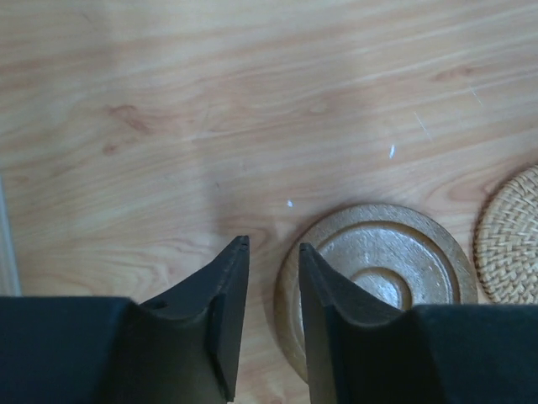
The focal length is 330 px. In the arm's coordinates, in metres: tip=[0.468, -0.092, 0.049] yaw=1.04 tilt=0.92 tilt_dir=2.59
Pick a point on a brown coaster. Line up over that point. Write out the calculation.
Brown coaster: pixel (398, 254)
Spot straight below the gripper: (272, 241)
Gap right in the image ≈ 0.071 m
Gap up in the image ≈ -0.006 m
Image right, in the arm's axes = (cos(yaw), sin(yaw)) = (cos(1.04), sin(1.04)) = (0.506, 0.862)
Image up, in the arm's axes = (-sin(yaw), cos(yaw)) = (-0.862, 0.506)
Move = gap right · image right + gap up · image up = 0.071 · (0.506, 0.862) + (-0.006) · (-0.862, 0.506) = (0.041, 0.058) m
Target = tip + move = (0.468, -0.092) + (0.041, 0.058) = (0.509, -0.034) m
Distance to move = √(0.041² + 0.058²) = 0.071 m
Lined up already (within 0.02 m)? 0.071 ≥ 0.02, so no
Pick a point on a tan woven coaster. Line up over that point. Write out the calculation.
Tan woven coaster: pixel (507, 231)
Spot straight below the gripper: (272, 241)
Gap right in the image ≈ 0.132 m
Gap up in the image ≈ 0.008 m
Image right, in the arm's axes = (cos(yaw), sin(yaw)) = (cos(1.04), sin(1.04)) = (0.506, 0.862)
Image up, in the arm's axes = (-sin(yaw), cos(yaw)) = (-0.862, 0.506)
Move = gap right · image right + gap up · image up = 0.132 · (0.506, 0.862) + 0.008 · (-0.862, 0.506) = (0.060, 0.118) m
Target = tip + move = (0.468, -0.092) + (0.060, 0.118) = (0.528, 0.026) m
Distance to move = √(0.060² + 0.118²) = 0.132 m
Lined up already (within 0.02 m)? 0.132 ≥ 0.02, so no
